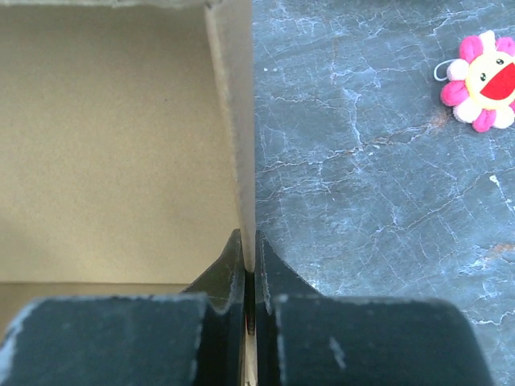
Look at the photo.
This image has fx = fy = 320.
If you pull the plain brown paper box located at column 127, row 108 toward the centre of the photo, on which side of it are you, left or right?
right

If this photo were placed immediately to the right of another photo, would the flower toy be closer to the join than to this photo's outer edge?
no

